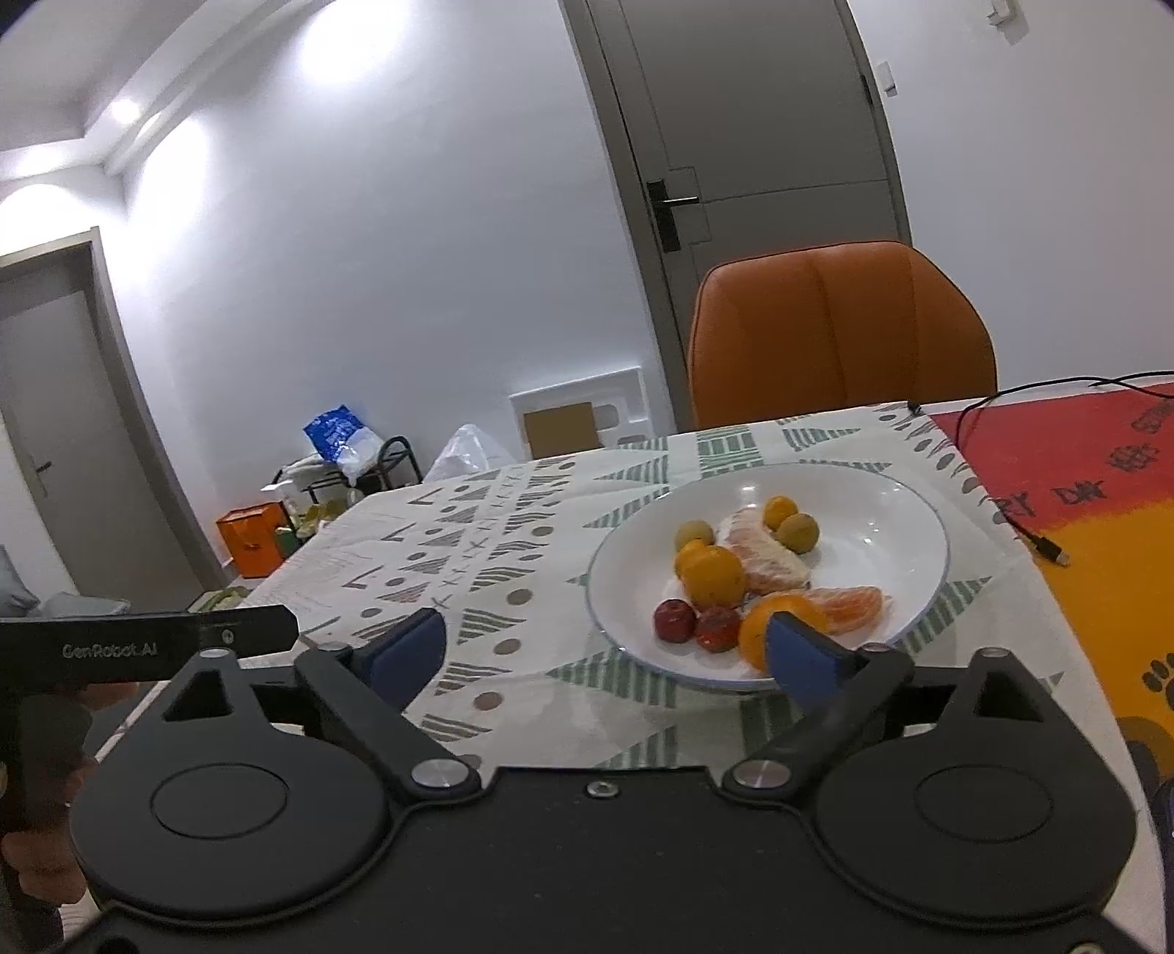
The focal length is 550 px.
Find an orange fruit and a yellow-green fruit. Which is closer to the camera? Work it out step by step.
Orange fruit: at (711, 574), depth ≈ 28.7 cm
Yellow-green fruit: at (797, 531), depth ≈ 32.3 cm
Comparison: 28.7 < 32.3
Closer: orange fruit
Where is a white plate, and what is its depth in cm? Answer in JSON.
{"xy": [882, 538], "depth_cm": 29.7}
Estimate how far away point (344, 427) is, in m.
1.91
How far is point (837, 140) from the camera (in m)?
1.31
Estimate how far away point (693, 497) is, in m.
0.38
